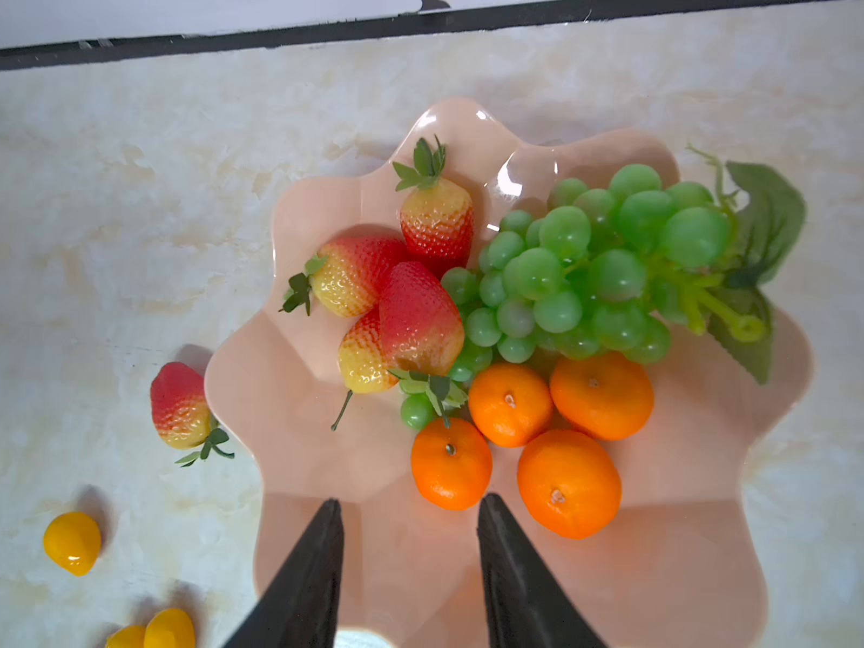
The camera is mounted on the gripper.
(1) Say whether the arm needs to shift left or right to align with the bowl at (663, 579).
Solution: right
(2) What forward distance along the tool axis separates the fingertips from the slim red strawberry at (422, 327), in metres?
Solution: around 0.086 metres
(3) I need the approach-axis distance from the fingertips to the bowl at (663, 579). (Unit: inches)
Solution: around 1.0 inches
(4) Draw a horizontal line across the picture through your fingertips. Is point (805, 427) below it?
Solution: no
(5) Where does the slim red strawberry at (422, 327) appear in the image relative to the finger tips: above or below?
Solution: above
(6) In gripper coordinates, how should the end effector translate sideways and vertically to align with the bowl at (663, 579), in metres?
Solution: right: 0.100 metres, down: 0.066 metres
